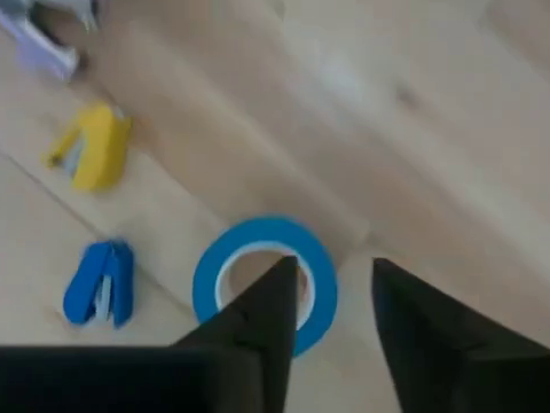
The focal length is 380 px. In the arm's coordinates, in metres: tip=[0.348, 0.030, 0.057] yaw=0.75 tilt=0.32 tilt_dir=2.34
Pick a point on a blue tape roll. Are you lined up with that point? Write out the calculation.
Blue tape roll: at (317, 266)
Going straight down, the gripper lands at: (327, 249)
Gap right in the picture ≈ -0.004 m
Gap up in the picture ≈ -0.007 m
Picture right, in the arm's axes = (cos(yaw), sin(yaw)) = (cos(0.75), sin(0.75)) = (0.732, 0.682)
Picture up, in the arm's axes = (-sin(yaw), cos(yaw)) = (-0.682, 0.732)
Move = gap right × picture right + gap up × picture up = -0.004 × (0.732, 0.682) + (-0.007) × (-0.682, 0.732) = (0.002, -0.008) m
New position = tip + move = (0.348, 0.030) + (0.002, -0.008) = (0.350, 0.022) m
Length of the move = √(0.002² + (-0.008)²) = 0.008 m
Lined up (within 0.02 m)? 0.008 < 0.02, so yes
